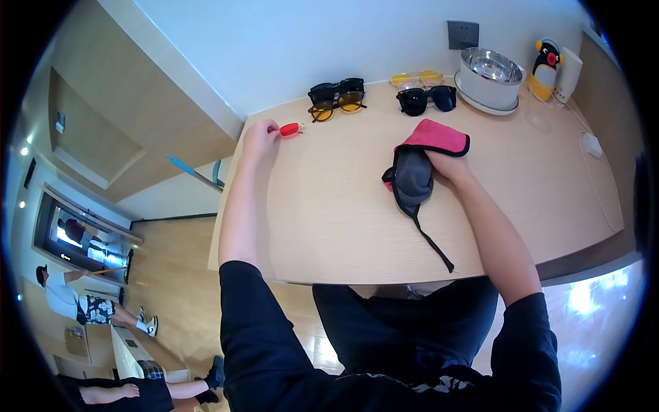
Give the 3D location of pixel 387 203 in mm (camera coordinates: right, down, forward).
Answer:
(103, -2, 358)

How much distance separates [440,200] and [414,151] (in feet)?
0.314

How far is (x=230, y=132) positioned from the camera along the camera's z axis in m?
0.589

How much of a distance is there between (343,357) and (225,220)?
0.520 m

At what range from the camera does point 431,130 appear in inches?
12.09

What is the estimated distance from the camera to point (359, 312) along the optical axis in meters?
0.591

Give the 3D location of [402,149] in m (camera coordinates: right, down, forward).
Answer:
(0.136, -0.101, 0.361)

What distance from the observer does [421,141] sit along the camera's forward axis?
0.319m

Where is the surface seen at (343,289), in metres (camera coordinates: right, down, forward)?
(0.056, 0.296, 0.700)

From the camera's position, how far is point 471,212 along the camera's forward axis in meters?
0.280

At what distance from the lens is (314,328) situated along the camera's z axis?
1026mm

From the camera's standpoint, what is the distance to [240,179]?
1.272 feet

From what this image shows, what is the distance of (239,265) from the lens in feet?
0.956

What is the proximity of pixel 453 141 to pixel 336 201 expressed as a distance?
23.5 cm

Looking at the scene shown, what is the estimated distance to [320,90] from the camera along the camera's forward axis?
0.485 m
